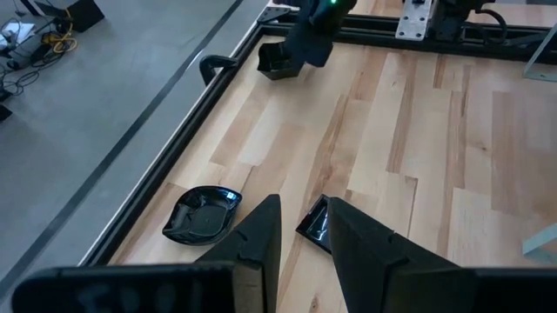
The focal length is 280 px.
**Question:** Is it the case that the point at 426,209 is closer to the camera than the point at 475,91? (yes/no)
**Answer:** Yes.

**Question:** Estimate the camera's range to the point at 83,229.
**Answer:** 1398 mm.

**Question:** How far into the scene is the point at 351,49, counting from the camera?
**Answer:** 560 mm.

